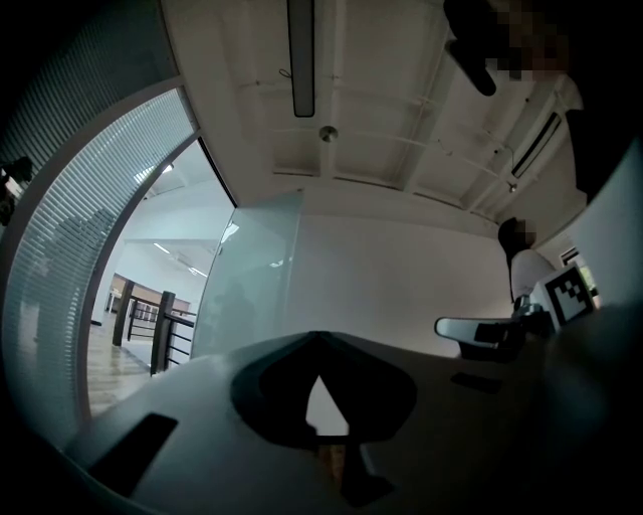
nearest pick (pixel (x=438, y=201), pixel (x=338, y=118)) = Pixel (x=338, y=118).
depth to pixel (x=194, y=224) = 214 centimetres.
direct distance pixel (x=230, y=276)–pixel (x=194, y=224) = 188 centimetres.
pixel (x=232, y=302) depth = 103 centimetres.
